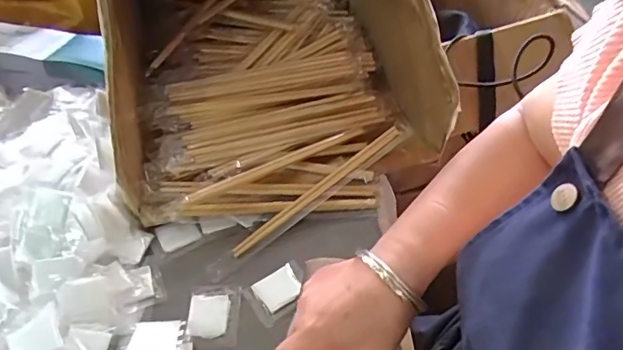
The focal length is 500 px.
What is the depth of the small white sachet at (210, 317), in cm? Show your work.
Edges: (213, 286), (213, 349)
Physical span ≈ 6.3 cm
Apparent span = 349 - 286 = 63 px
Depth = focal length * physical span / apparent span = 500 * 6.3 / 63 = 50.0 cm
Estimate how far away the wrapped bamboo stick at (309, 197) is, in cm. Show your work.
Edges: (208, 277), (404, 129)
Physical span ≈ 27.7 cm
Apparent span = sqrt((404 - 208)^2 + (277 - 129)^2) = 246 px
Depth = focal length * physical span / apparent span = 500 * 27.7 / 246 = 56.3 cm
